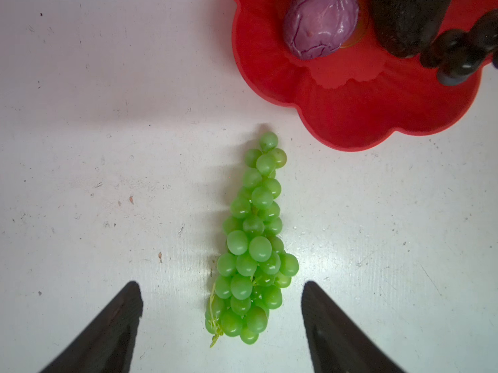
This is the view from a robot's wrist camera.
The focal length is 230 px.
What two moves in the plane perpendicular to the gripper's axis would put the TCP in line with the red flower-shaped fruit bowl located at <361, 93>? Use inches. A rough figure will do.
right 6 inches, up 2 inches
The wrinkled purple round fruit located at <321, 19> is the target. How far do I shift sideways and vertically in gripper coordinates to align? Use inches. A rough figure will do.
right 3 inches, up 4 inches
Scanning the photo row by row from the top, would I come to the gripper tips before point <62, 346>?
yes
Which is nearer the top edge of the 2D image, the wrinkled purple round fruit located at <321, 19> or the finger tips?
the wrinkled purple round fruit located at <321, 19>
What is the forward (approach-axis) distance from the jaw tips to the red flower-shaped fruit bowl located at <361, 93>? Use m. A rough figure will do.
0.17 metres
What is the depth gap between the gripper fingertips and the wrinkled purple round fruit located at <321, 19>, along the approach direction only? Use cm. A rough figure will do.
15 centimetres
